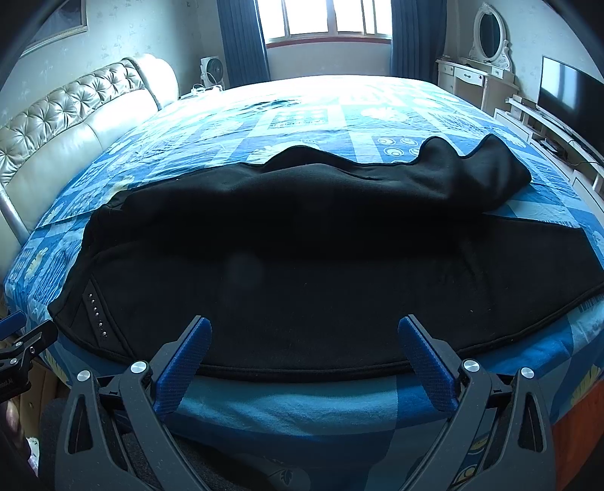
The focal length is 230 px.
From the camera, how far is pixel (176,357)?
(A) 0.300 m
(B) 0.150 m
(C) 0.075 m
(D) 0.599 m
C
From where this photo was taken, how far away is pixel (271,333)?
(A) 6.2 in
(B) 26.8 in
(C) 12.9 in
A
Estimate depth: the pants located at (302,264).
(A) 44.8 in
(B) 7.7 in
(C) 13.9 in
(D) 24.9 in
B
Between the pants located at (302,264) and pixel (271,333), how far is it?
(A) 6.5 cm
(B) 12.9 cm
A
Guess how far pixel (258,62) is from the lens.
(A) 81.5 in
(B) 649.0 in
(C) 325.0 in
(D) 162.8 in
A
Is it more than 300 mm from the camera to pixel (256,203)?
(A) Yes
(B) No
B
